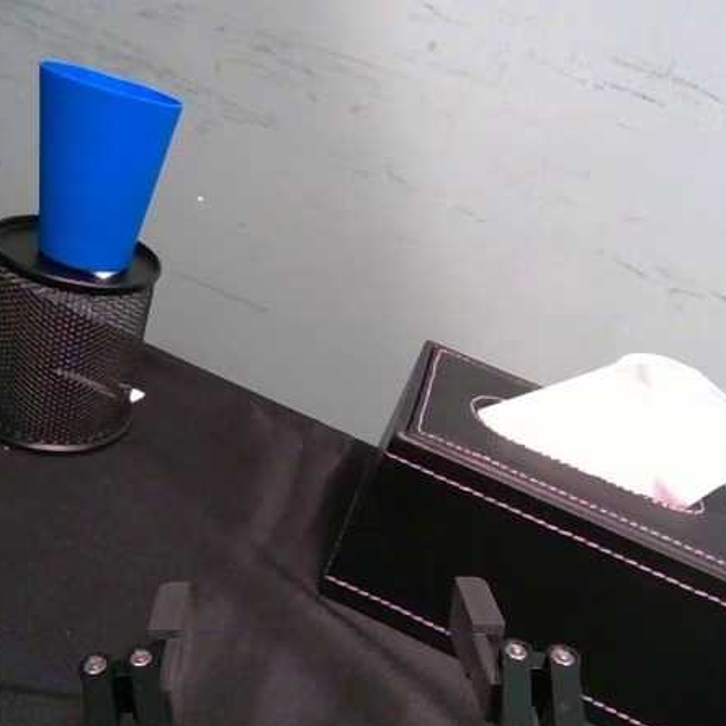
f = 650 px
Operator: Okay, and how long is the blue cup, in centimeters? Reply in plain English.
Robot: Lengthwise, the blue cup comes in at around 9.4 centimeters.
Operator: Planning a pinch grasp on the blue cup: how wide is it, in centimeters? Reply in plain English.
Robot: The breadth of the blue cup is about 5.0 centimeters.
Operator: The blue cup is how far from the camera, in centimeters? Reply in plain English.
Robot: The image puts the blue cup at a depth of 26.7 centimeters.
